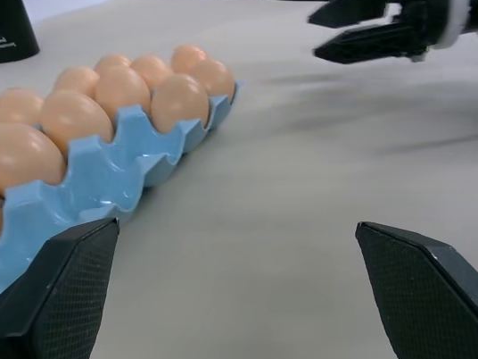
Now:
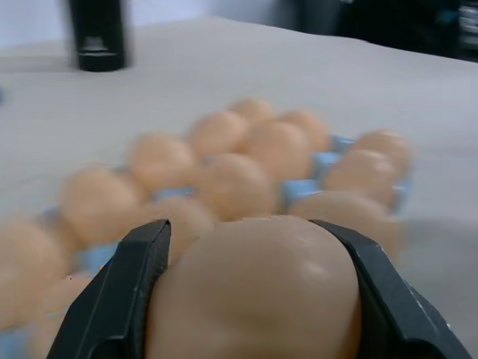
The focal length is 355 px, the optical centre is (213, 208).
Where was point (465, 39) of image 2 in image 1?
out of view
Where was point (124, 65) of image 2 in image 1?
[30, 54]
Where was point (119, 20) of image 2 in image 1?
[12, 11]
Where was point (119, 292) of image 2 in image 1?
on the gripper
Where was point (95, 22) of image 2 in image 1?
out of view
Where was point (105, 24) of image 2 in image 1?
out of view
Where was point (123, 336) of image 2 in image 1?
on the gripper
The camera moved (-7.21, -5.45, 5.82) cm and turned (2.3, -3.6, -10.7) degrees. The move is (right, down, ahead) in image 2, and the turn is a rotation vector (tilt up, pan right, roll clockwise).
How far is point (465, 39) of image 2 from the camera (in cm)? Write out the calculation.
Match in image 1: out of view, so can't triangulate
Estimated depth ~ 83.7 cm
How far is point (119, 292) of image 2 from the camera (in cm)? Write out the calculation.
Match in image 1: it moves with the camera, so can't triangulate
Estimated depth ~ 6.5 cm
